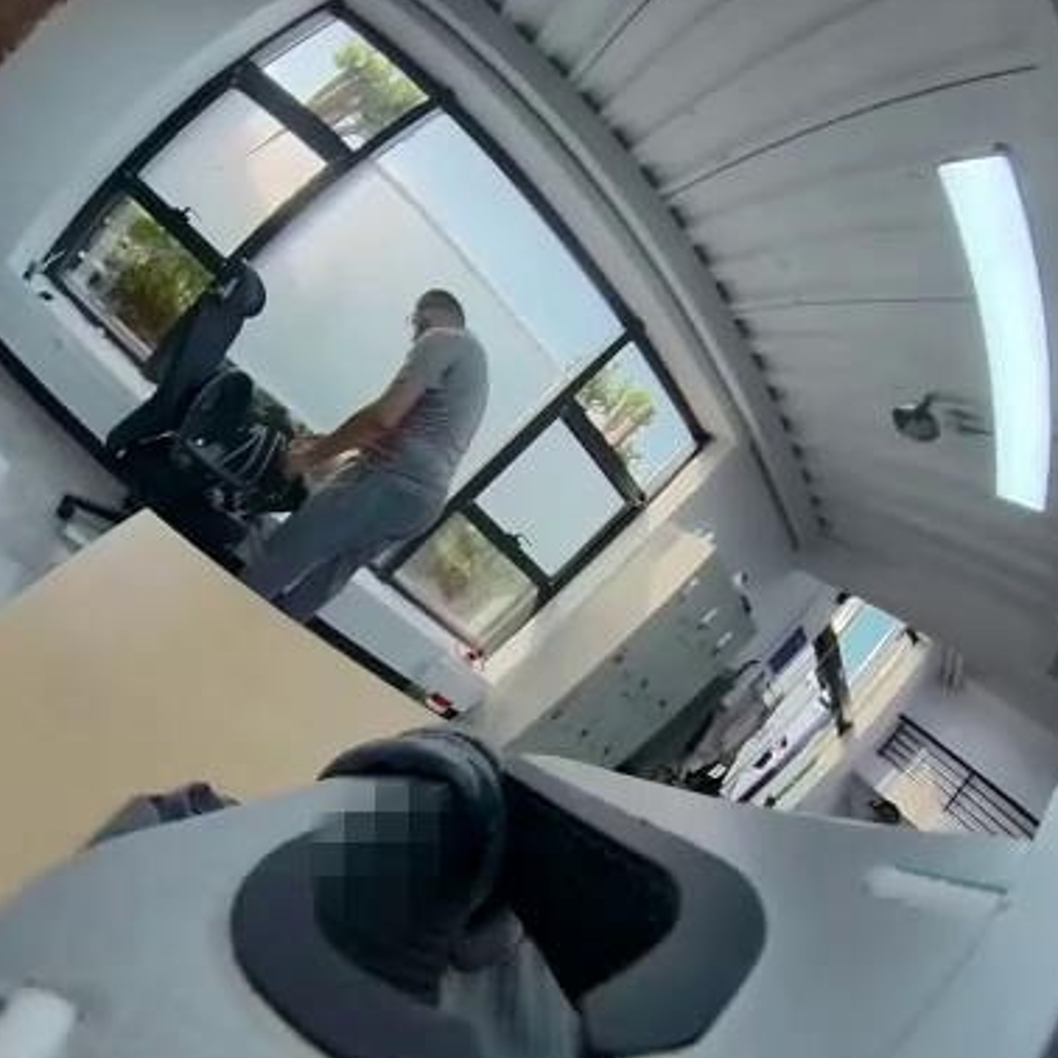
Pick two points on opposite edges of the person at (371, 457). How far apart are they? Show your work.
True size ≈ 40.2 cm
Endpoints: (336, 428), (435, 511)
Size in pixels = √((435 - 336)² + (511 - 428)²) = 129 px
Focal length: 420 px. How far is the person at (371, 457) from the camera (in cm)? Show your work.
Depth = focal length × true size / size in pixels = 420 × 40.2 / 129 = 130.9 cm
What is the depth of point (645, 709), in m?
2.305
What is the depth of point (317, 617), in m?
2.088
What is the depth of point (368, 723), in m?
0.635
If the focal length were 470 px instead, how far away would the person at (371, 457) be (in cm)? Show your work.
Depth = focal length × true size / size in pixels = 470 × 40.2 / 129 = 146.5 cm
